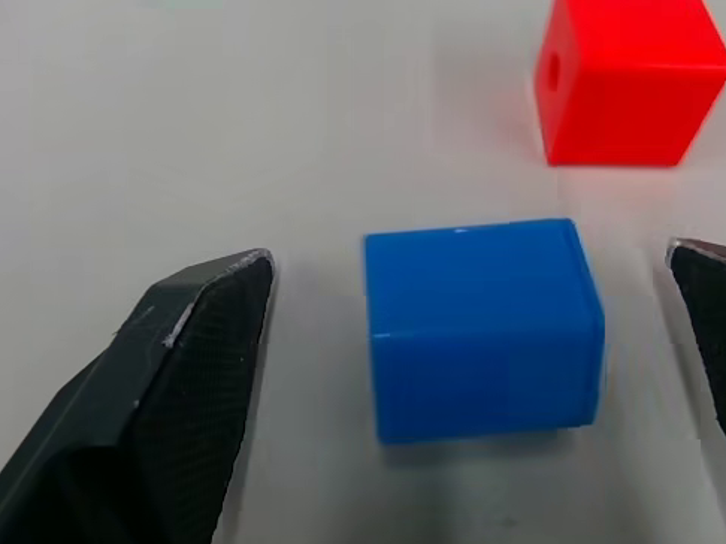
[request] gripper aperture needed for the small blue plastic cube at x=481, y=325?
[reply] Approx. 32 mm
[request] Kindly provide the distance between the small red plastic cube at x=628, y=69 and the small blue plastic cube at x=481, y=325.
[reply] Approx. 61 mm
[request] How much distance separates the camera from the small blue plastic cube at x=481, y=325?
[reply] Approx. 77 mm
